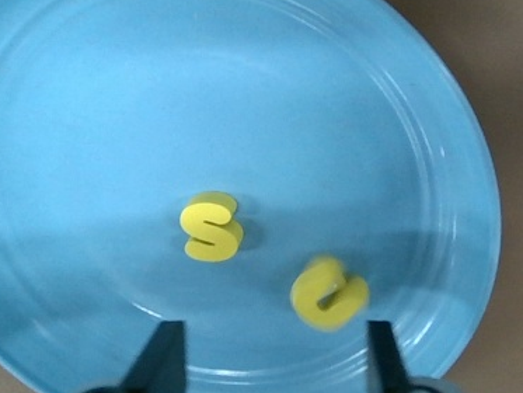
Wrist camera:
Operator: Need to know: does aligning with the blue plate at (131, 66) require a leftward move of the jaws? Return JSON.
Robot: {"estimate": true}
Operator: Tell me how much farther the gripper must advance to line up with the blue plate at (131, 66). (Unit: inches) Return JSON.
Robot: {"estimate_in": 0.6}
